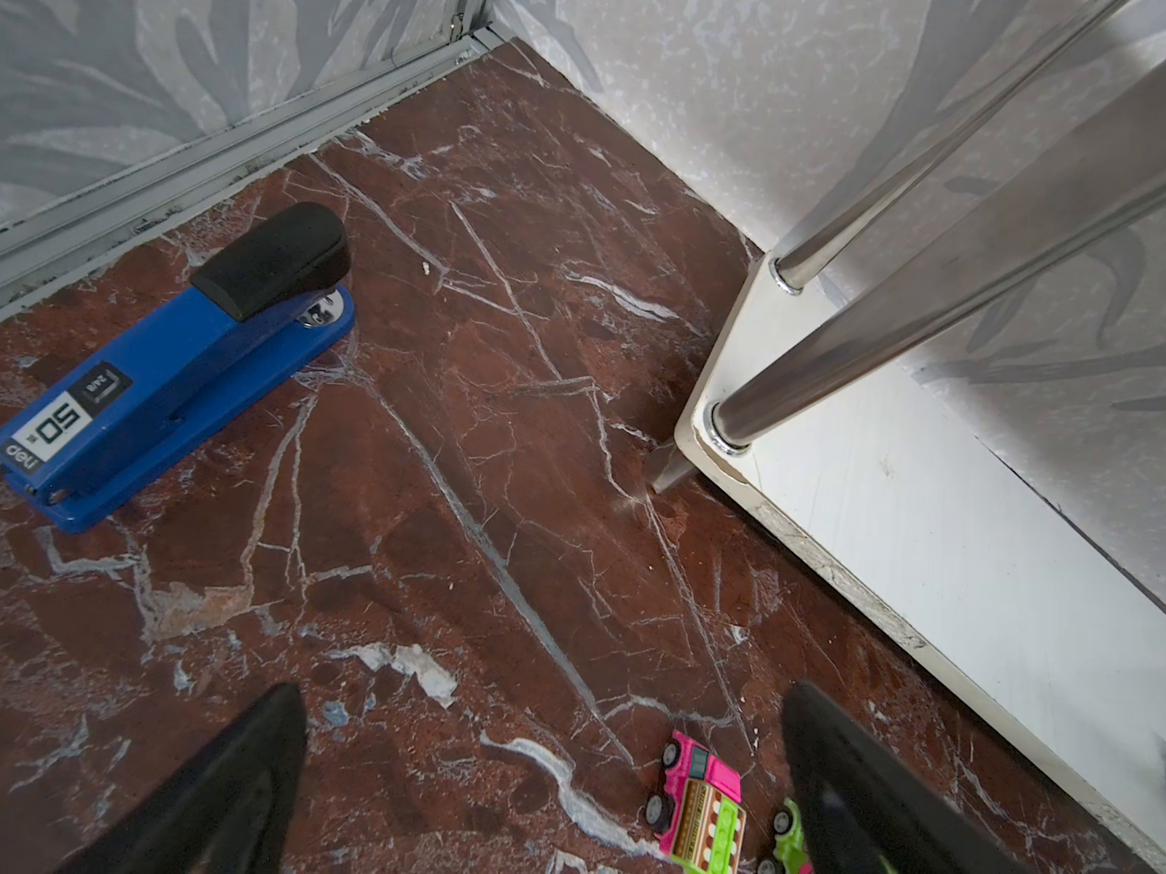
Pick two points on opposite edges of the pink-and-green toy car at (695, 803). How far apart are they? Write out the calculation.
True size ~ 4.1 cm
Edges: (650, 797), (743, 811)
Size in the image = sqrt((743 - 650)**2 + (811 - 797)**2) = 94 px
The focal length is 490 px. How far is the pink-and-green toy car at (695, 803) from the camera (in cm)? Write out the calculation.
Distance = focal length * true size / size in the image = 490 * 4.1 / 94 = 21.4 cm
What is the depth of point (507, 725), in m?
0.220
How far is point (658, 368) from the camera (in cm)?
35.9
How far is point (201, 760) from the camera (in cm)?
7.3
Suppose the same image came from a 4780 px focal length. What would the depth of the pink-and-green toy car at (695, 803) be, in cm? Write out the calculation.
Distance = focal length * true size / size in the image = 4780 * 4.1 / 94 = 208.5 cm
